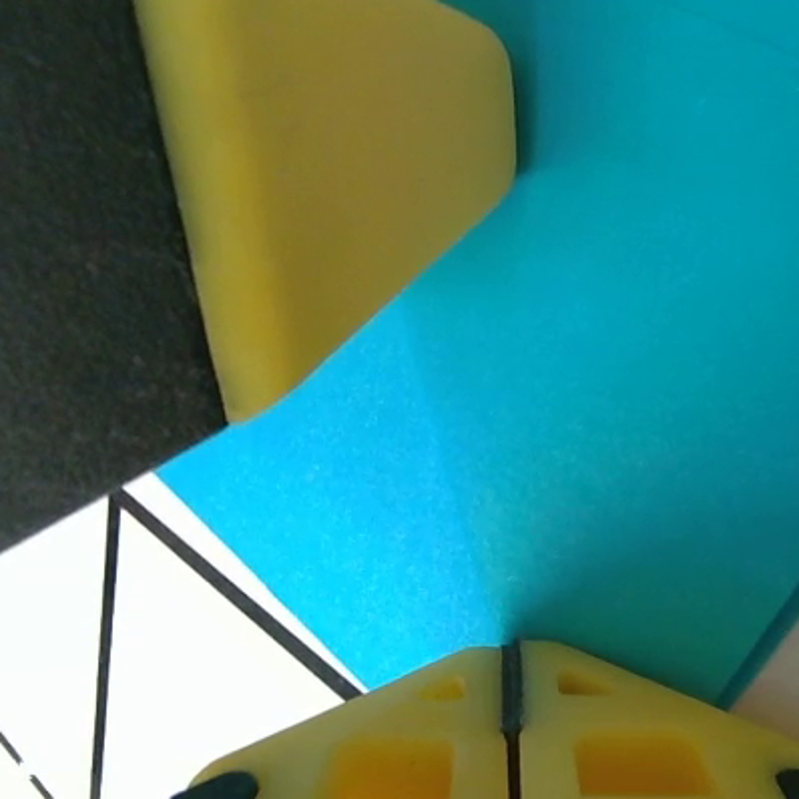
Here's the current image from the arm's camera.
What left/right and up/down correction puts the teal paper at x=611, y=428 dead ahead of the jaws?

1.0 cm right, 3.3 cm up.

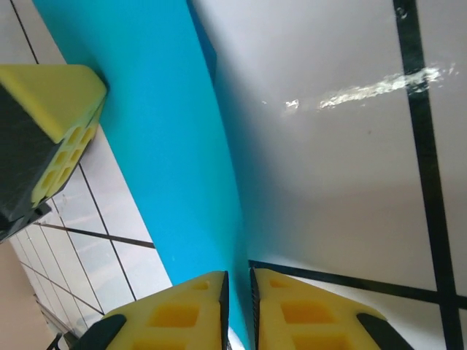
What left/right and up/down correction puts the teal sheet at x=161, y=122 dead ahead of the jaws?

3.2 cm left, 4.0 cm up.

